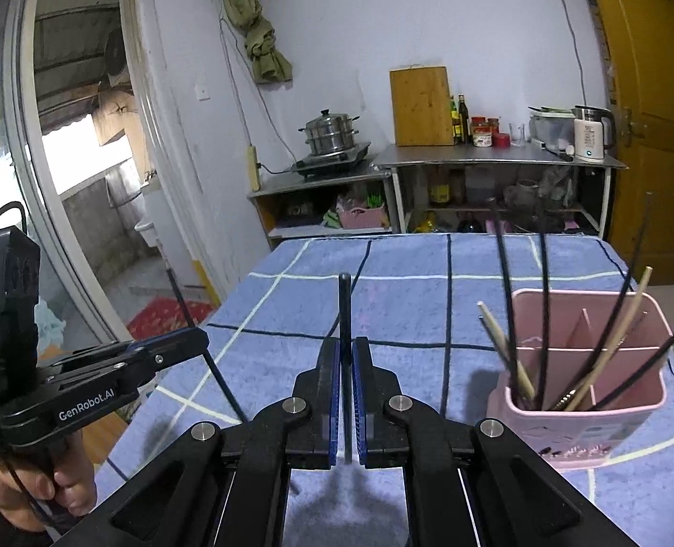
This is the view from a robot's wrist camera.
1. Quick sanity check: the point at (357, 512) more than 0.1 metres out from the camera? (yes/no)
yes
2. Calculate the distance from the point at (370, 301) to the point at (315, 33). Answer in metres. Reply in plain English.
It comes to 1.6 metres.
3. Work out how far the point at (347, 69) is from the camera's viewpoint. Answer in metres. Reply in plain English.
About 1.4 metres.
